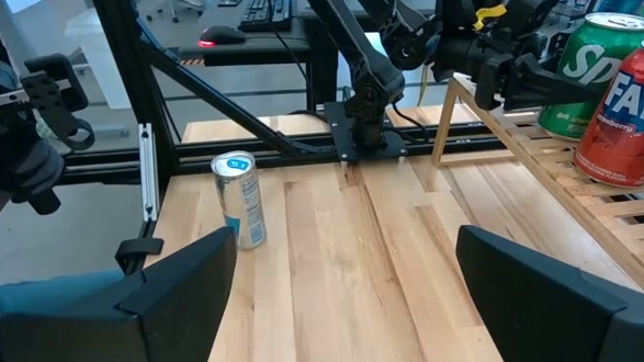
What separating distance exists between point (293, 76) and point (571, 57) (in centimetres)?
260.1

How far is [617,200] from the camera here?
336 mm

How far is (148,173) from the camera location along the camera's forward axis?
0.54 m

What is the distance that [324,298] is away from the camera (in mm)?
435

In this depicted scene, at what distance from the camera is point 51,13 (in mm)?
3996

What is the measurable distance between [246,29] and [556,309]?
1.07 m

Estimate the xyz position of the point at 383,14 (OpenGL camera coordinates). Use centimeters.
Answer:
(8.7, 23.8, -50.5)

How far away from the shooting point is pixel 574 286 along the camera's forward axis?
0.07 metres

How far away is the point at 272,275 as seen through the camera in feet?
1.51

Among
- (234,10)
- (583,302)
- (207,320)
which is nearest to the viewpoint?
(583,302)

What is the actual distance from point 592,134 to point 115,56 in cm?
57.2

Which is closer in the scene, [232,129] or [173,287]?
[173,287]

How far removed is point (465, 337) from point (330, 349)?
0.500ft

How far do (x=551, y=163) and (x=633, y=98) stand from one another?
94 mm

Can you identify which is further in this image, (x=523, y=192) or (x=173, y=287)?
(x=523, y=192)

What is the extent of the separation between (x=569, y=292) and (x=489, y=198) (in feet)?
1.82

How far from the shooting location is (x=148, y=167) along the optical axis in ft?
1.77

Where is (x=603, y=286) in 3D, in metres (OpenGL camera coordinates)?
(0.053, -0.020, -0.067)

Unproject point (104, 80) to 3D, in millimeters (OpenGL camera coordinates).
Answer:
(-1464, 676, -2339)

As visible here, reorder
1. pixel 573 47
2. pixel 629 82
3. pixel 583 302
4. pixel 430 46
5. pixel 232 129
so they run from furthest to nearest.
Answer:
1. pixel 232 129
2. pixel 430 46
3. pixel 573 47
4. pixel 629 82
5. pixel 583 302

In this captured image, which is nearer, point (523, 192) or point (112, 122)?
point (523, 192)

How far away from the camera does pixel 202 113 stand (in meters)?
2.41

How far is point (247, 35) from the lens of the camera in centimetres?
97.4
